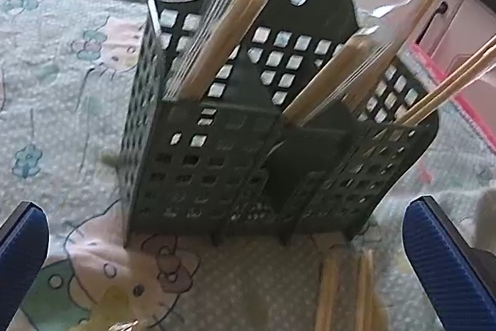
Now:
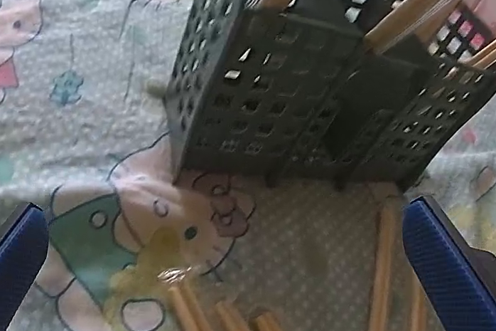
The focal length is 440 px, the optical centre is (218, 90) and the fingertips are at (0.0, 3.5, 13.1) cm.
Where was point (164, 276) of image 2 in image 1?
[113, 330]
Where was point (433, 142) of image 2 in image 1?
[373, 193]
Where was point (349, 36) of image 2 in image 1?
[267, 114]
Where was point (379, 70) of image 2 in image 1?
[305, 138]
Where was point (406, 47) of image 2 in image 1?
[329, 115]
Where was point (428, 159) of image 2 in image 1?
[372, 209]
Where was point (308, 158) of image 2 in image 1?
[248, 216]
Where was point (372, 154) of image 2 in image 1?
[311, 209]
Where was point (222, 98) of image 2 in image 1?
[156, 174]
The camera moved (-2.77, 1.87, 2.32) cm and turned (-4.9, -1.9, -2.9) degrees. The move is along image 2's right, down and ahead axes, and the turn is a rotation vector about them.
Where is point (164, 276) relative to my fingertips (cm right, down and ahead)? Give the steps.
Match in image 1: (113, 330)
Lens distortion: too large to triangulate
Estimated depth: about 18.5 cm
Right of the camera: about -2.5 cm
Down from the camera: about 8.4 cm
Offset = (right, down, depth) - fingertips = (-2.5, 8.4, 18.5) - (0.0, 3.5, 13.1) = (-2.5, 4.9, 5.4) cm
Would the fingertips close on that exact spot? no
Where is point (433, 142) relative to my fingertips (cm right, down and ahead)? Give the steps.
Match in image 1: (373, 193)
Lens distortion: too large to triangulate
Estimated depth: about 26.1 cm
Right of the camera: about 14.0 cm
Down from the camera: about 3.4 cm
Offset = (right, down, depth) - fingertips = (14.0, 3.4, 26.1) - (0.0, 3.5, 13.1) = (14.0, -0.1, 13.0) cm
Would the fingertips close on that exact spot? no
